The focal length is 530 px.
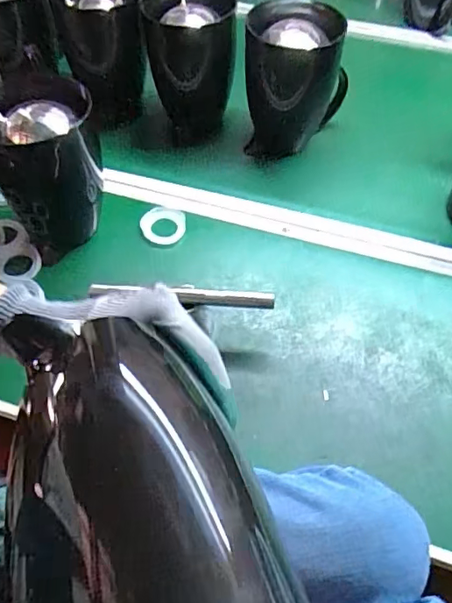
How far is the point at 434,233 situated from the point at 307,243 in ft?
0.603

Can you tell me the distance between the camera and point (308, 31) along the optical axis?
693 millimetres

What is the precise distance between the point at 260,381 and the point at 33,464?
0.965ft

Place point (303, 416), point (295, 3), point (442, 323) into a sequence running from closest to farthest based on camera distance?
point (303, 416) → point (442, 323) → point (295, 3)

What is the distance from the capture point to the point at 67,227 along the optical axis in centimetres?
68.2

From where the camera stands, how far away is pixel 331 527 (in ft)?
1.249

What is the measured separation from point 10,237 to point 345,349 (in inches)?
17.89

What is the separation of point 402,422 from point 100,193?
0.489m

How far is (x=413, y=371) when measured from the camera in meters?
0.587

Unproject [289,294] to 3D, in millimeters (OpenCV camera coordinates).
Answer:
(78, -8, 645)

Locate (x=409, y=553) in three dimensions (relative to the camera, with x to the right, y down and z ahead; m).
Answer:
(0.131, 0.180, 0.381)

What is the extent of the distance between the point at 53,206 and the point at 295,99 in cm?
36.3

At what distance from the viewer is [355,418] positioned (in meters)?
0.556

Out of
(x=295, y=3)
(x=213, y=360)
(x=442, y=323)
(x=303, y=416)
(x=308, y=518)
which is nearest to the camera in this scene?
(x=213, y=360)

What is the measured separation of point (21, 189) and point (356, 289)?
1.384 feet

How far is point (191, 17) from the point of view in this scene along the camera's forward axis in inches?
27.99

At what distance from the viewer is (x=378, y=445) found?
1.756 ft

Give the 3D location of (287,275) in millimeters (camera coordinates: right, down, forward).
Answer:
(78, -33, 660)

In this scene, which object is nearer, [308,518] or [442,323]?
[308,518]

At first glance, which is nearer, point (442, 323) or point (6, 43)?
point (442, 323)

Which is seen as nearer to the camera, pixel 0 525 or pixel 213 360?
pixel 213 360

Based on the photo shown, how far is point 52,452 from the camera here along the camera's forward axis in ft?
1.087

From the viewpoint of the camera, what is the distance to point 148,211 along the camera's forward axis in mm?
722
